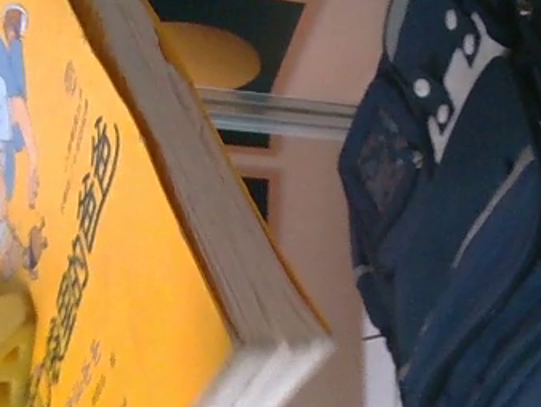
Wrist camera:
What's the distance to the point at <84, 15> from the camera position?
The point at <84, 15> sits about 6.8 in away.
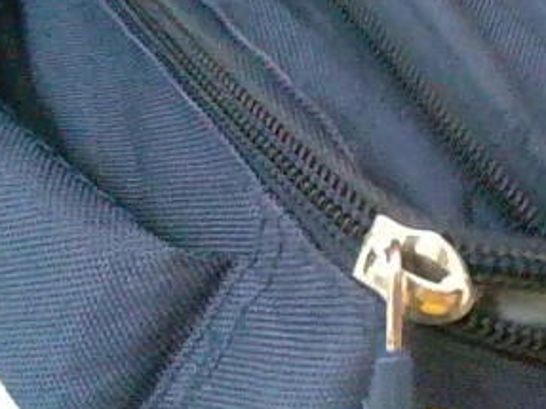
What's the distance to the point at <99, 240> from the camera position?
The point at <99, 240> sits about 4.8 in away.
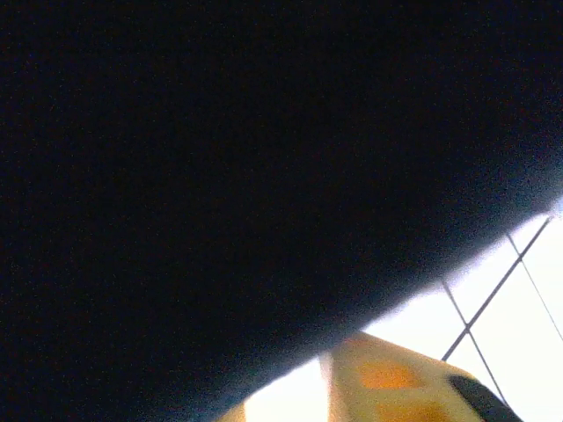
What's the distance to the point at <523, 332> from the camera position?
The point at <523, 332> sits about 9.5 in away.
